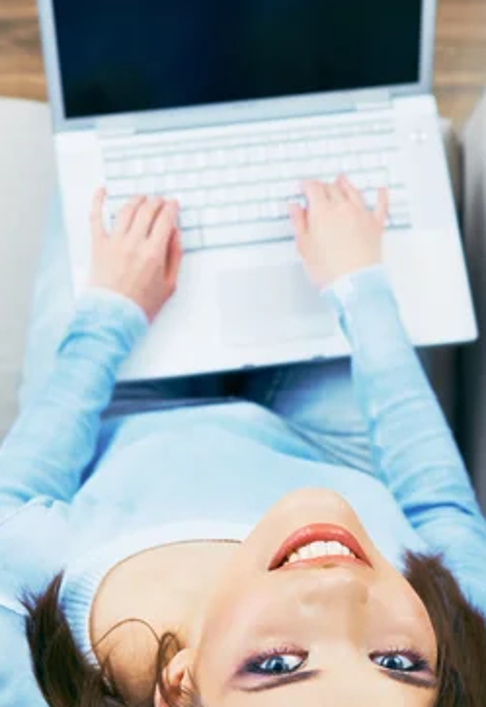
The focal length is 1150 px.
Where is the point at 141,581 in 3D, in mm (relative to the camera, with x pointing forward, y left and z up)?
(969, 85, -191)

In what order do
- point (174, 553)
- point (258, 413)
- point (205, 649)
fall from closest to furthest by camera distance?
point (205, 649), point (174, 553), point (258, 413)

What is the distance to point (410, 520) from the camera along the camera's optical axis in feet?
3.64

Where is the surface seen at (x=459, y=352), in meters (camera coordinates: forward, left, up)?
(1.35, -0.26, 0.00)

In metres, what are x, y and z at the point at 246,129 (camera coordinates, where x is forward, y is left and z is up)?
(1.24, 0.00, 0.24)

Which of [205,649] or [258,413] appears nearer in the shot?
[205,649]

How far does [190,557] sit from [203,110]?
1.67 feet

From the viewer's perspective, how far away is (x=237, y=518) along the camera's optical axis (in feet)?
3.37

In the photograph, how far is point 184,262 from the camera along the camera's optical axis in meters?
1.21

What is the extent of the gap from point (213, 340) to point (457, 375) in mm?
334

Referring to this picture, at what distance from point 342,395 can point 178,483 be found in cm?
25

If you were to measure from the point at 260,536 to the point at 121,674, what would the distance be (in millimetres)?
162

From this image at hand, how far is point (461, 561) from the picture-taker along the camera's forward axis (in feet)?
3.41

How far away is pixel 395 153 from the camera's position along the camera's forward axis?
1.25 metres

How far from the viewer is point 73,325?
116 centimetres

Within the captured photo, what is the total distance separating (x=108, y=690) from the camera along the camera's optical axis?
0.92 meters

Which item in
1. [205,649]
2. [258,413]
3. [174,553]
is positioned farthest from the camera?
[258,413]

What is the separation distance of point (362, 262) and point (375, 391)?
13cm

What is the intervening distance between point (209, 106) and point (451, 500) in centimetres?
49

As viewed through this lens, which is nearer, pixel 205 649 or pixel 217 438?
pixel 205 649

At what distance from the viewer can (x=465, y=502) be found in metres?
1.10

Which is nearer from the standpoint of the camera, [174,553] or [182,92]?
[174,553]

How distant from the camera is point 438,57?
6.11 feet
